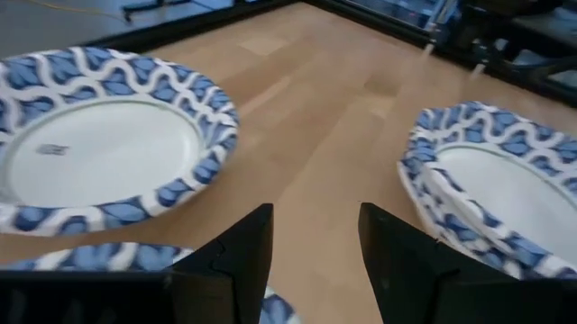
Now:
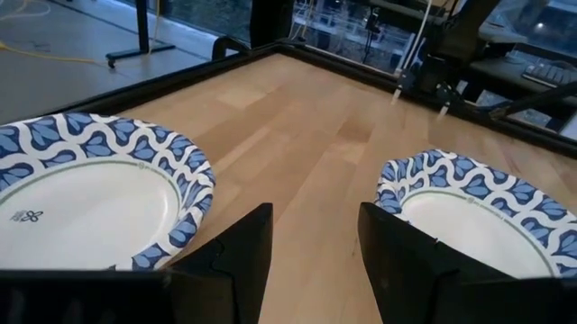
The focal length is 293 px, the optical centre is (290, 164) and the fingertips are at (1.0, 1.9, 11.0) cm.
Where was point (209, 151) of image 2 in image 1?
[231, 97]
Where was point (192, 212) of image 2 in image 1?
[215, 150]
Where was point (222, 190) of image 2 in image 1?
[244, 135]
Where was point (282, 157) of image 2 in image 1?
[306, 107]
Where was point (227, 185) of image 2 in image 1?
[249, 131]
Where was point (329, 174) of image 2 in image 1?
[355, 125]
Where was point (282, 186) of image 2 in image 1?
[305, 135]
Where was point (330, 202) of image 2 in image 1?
[356, 153]
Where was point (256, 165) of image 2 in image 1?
[279, 113]
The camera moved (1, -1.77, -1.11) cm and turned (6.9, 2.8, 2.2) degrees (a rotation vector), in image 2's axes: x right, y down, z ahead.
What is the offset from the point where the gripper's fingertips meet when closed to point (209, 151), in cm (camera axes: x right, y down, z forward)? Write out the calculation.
In image 1: (231, 97)
Lens distortion: small
Corrected for the turn = (231, 97) rotated by (-6.9, -2.8, -2.2) degrees = (215, 135)
Disparity in y = 135 − 151 = -16 px
Pixels from centre = 135 − 164 = -29 px
Depth = (focal length × move down − pixels from centre × move ahead) / disparity = (293 × (-1.77) − (-29) × (-1.11)) / (-16) = (-518.61 − 32.19) / (-16) = -550.8 / (-16) = 34.4 cm
Right of the camera = (x − centre x) × depth / focal length = (209 − 290) × 34.4 / 293 = -9.5 cm
Down from the camera = (y − centre y) × depth / focal length = (151 − 164) × 34.4 / 293 = -1.5 cm
Offset = (right, down, depth) − fingertips = (-9.5, -1.5, 34.4) − (1.0, 1.9, 11.0) = (-10.5, -3.4, 23.4) cm
Between the fingers? no
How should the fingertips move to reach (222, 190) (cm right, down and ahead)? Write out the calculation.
In image 1: (244, 135)
Lens distortion: small
Corrected for the turn = (244, 135) rotated by (-6.9, -2.8, -2.2) degrees = (229, 172)
Disparity in y = 172 − 190 = -18 px
Pixels from centre = 172 − 164 = 8 px
Depth = (focal length × move down − pixels from centre × move ahead) / disparity = (293 × (-1.77) − 8 × (-1.11)) / (-18) = (-518.61 − (-8.88)) / (-18) = -509.73 / (-18) = 28.3 cm
Right of the camera = (x − centre x) × depth / focal length = (222 − 290) × 28.3 / 293 = -6.6 cm
Down from the camera = (y − centre y) × depth / focal length = (190 − 164) × 28.3 / 293 = 2.5 cm
Offset = (right, down, depth) − fingertips = (-6.6, 2.5, 28.3) − (1.0, 1.9, 11.0) = (-7.6, 0.6, 17.3) cm
Between the fingers? no
